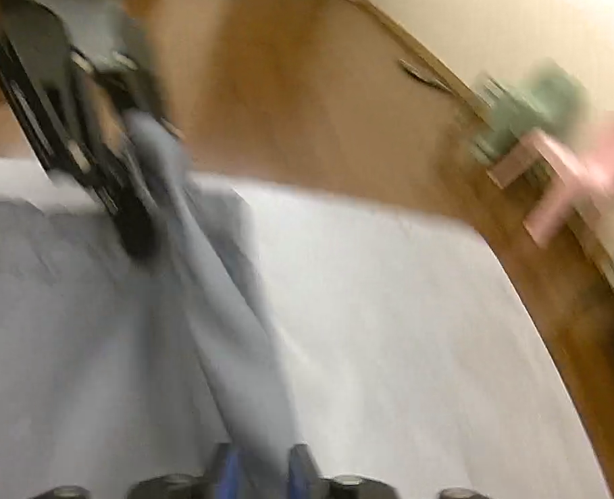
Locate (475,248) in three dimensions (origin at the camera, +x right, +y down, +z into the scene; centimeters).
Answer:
(13.6, -0.4, 39.0)

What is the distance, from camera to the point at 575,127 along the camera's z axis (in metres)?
2.026

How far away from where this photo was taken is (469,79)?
2.706 metres

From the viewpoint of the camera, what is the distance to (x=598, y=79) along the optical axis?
189.2 centimetres

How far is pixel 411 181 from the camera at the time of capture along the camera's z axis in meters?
1.557

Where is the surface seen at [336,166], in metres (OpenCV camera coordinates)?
(0.086, -0.243, 1.448)

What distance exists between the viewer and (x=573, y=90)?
1964 millimetres

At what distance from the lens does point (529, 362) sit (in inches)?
12.13

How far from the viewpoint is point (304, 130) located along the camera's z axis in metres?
1.556

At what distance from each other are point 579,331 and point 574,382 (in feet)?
0.760

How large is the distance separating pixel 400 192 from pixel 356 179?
14.6 centimetres

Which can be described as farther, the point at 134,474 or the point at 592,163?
the point at 592,163

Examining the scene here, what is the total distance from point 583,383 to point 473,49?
7.058ft

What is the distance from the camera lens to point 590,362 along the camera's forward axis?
124.8cm

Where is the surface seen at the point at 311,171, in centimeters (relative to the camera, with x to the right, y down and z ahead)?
(1.5, -21.4, 136.8)

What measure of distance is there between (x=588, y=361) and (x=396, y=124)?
1095 mm

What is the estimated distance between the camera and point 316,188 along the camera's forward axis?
131.5 centimetres

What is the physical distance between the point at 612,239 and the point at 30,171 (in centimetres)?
208.2

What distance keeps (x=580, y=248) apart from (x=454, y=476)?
1.851m
